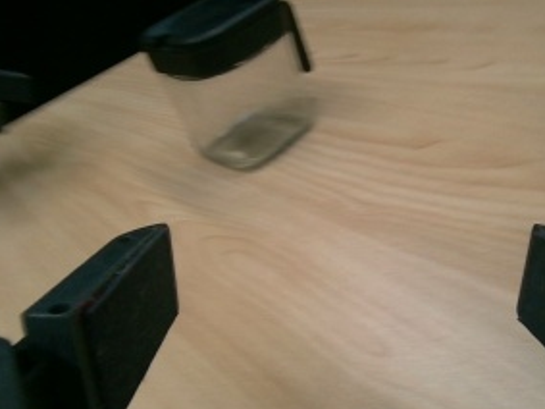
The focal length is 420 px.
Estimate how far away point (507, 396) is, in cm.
13.4
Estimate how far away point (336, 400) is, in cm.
14.6
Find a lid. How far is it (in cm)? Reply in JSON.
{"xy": [199, 43], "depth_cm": 21.7}
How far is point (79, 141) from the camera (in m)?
0.370
